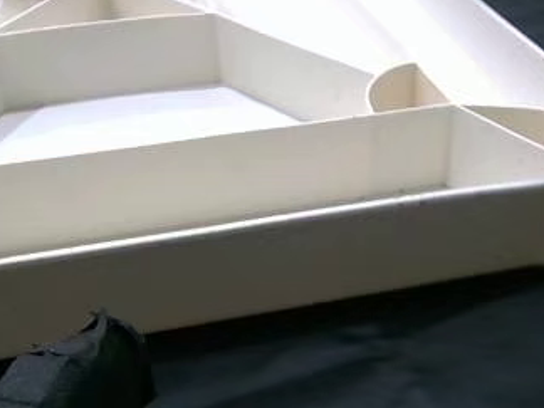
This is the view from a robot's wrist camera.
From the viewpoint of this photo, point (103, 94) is 28.5cm away.
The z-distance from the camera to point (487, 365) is 16.9cm.
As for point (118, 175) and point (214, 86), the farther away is point (214, 86).
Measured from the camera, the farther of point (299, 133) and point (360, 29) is point (360, 29).
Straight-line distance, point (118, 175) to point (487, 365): 11.4cm.
